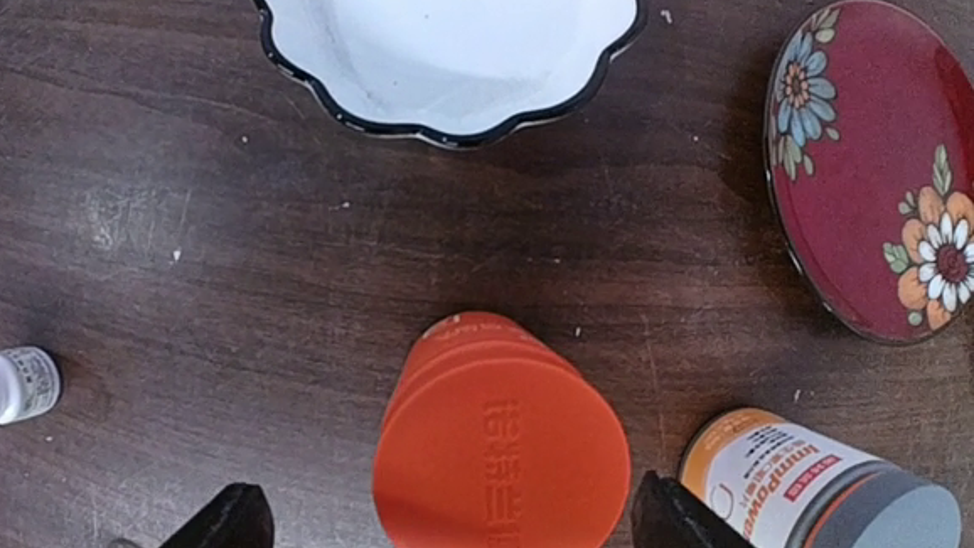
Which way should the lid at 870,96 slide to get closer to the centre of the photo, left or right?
Left

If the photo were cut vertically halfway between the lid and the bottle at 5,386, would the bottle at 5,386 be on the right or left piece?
Left

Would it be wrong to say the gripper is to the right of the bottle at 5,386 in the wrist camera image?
No

